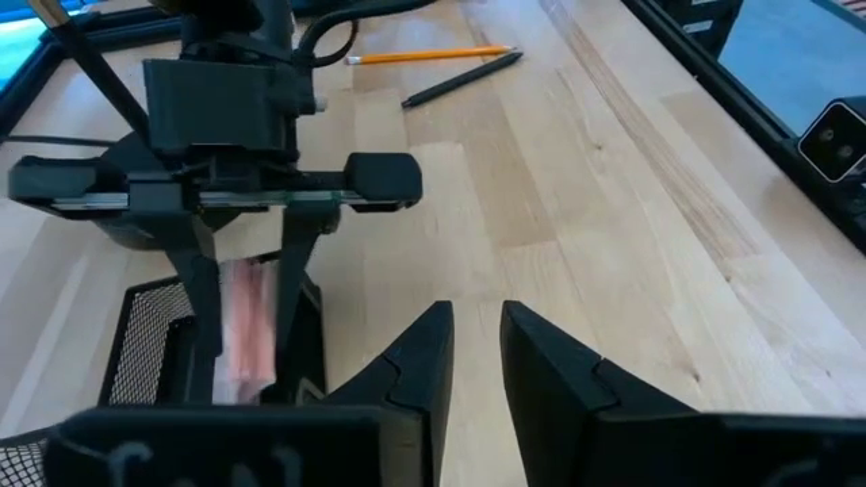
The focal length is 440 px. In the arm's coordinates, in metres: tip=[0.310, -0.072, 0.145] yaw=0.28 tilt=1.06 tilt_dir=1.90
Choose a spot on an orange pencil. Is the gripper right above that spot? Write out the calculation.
Orange pencil: at (491, 49)
Where the gripper would land: (486, 475)
Gap right in the image ≈ 0.036 m
Gap up in the image ≈ 0.411 m
Image right, in the arm's axes = (cos(yaw), sin(yaw)) = (cos(0.28), sin(0.28)) = (0.961, 0.276)
Image up, in the arm's axes = (-sin(yaw), cos(yaw)) = (-0.276, 0.961)
Move = gap right · image right + gap up · image up = 0.036 · (0.961, 0.276) + 0.411 · (-0.276, 0.961) = (-0.079, 0.405) m
New position = tip + move = (0.310, -0.072) + (-0.079, 0.405) = (0.231, 0.333) m
Length of the move = √((-0.079)² + 0.405²) = 0.413 m
Lined up (within 0.02 m)? 0.413 ≥ 0.02, so no
